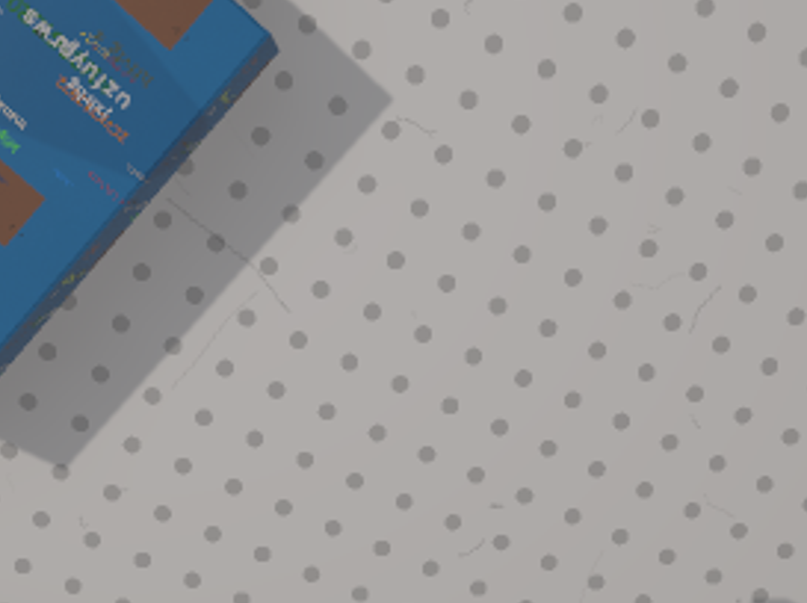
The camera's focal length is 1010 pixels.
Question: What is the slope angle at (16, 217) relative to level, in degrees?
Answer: 0

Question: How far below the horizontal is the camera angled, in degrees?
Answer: 81

